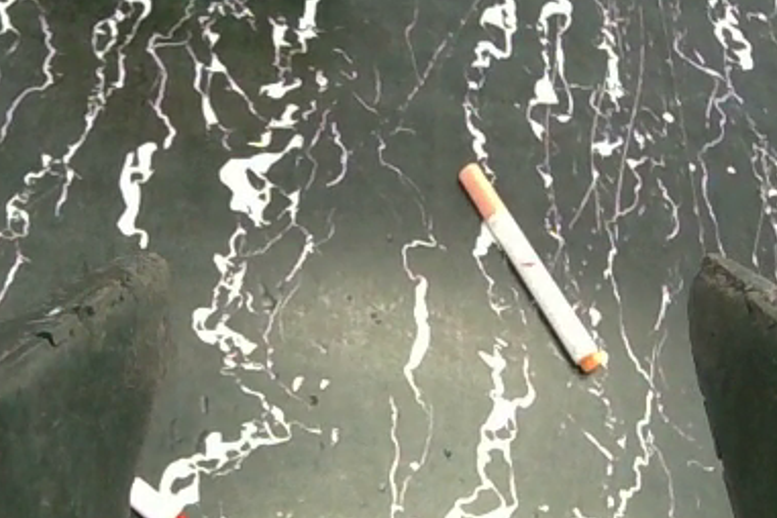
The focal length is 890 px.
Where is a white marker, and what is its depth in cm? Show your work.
Location: (557, 311)
Opposite edges: (463, 169), (596, 369)
Span in the image = √((596 - 463)² + (369 - 169)²) = 240 px
Actual span ≈ 12.4 cm
Depth = focal length · actual span / span in the image = 890 · 12.4 / 240 = 46.0 cm
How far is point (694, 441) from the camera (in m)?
0.426
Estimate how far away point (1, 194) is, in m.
0.403
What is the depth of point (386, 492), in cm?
37.5
